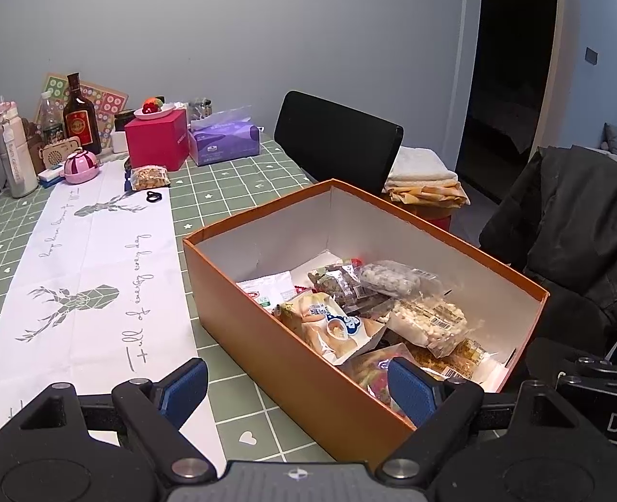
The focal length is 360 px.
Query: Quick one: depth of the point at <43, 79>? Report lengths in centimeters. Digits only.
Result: 70.9
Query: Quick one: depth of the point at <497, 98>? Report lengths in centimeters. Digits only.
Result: 273.7
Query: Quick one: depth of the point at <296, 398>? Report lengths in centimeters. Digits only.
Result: 27.1
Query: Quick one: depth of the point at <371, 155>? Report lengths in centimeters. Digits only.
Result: 68.4
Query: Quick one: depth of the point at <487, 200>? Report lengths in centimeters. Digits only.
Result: 236.7
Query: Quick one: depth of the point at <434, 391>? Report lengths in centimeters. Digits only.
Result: 10.5
